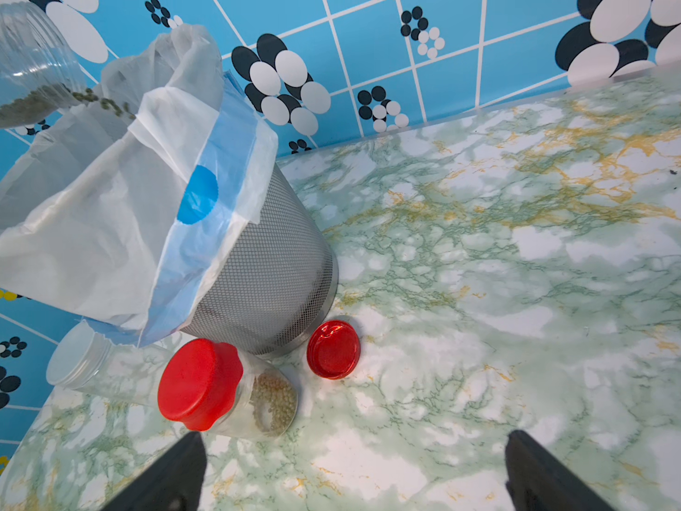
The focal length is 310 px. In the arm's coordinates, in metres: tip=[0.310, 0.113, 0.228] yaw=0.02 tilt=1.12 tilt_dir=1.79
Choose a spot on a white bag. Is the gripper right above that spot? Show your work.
White bag: pixel (103, 230)
Going straight down, the gripper lands at: (447, 488)
Gap right in the picture ≈ -0.154 m
Gap up in the picture ≈ 0.114 m
Picture right, in the arm's axes = (cos(yaw), sin(yaw)) = (cos(0.02), sin(0.02)) = (1.000, 0.020)
Picture up, in the arm's axes = (-sin(yaw), cos(yaw)) = (-0.020, 1.000)
Move = gap right × picture right + gap up × picture up = -0.154 × (1.000, 0.020) + 0.114 × (-0.020, 1.000) = (-0.156, 0.111) m
New position = tip + move = (0.310, 0.113) + (-0.156, 0.111) = (0.154, 0.224) m
Length of the move = √((-0.156)² + 0.111²) = 0.191 m
Lined up (within 0.02 m)? 0.191 ≥ 0.02, so no
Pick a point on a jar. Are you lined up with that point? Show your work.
Jar: pixel (223, 392)
Going straight down, the gripper lands at: (447, 488)
Gap right in the picture ≈ -0.160 m
Gap up in the picture ≈ 0.059 m
Picture right, in the arm's axes = (cos(yaw), sin(yaw)) = (cos(0.02), sin(0.02)) = (1.000, 0.020)
Picture up, in the arm's axes = (-sin(yaw), cos(yaw)) = (-0.020, 1.000)
Move = gap right × picture right + gap up × picture up = -0.160 × (1.000, 0.020) + 0.059 × (-0.020, 1.000) = (-0.161, 0.056) m
New position = tip + move = (0.310, 0.113) + (-0.161, 0.056) = (0.149, 0.169) m
Length of the move = √((-0.161)² + 0.056²) = 0.170 m
Lined up (within 0.02 m)? 0.170 ≥ 0.02, so no
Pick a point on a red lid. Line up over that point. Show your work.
Red lid: pixel (205, 369)
Going straight down, the gripper lands at: (447, 488)
Gap right in the picture ≈ -0.170 m
Gap up in the picture ≈ 0.073 m
Picture right, in the arm's axes = (cos(yaw), sin(yaw)) = (cos(0.02), sin(0.02)) = (1.000, 0.020)
Picture up, in the arm's axes = (-sin(yaw), cos(yaw)) = (-0.020, 1.000)
Move = gap right × picture right + gap up × picture up = -0.170 × (1.000, 0.020) + 0.073 × (-0.020, 1.000) = (-0.171, 0.070) m
New position = tip + move = (0.310, 0.113) + (-0.171, 0.070) = (0.139, 0.183) m
Length of the move = √((-0.171)² + 0.070²) = 0.185 m
Already lined up (within 0.02 m)? 0.185 ≥ 0.02, so no
